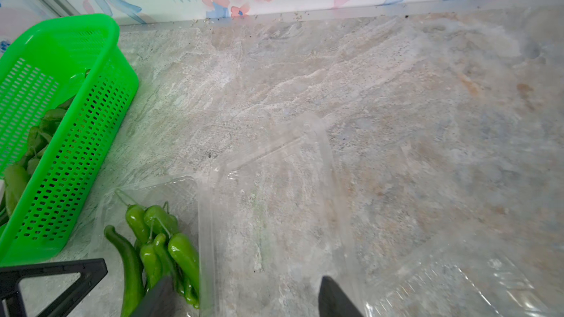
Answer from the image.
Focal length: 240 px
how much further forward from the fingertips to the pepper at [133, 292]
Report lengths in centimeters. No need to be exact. The pepper at [133, 292]: 10 centimeters.
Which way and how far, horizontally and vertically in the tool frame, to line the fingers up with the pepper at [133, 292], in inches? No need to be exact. It's 5 inches left and 6 inches down.
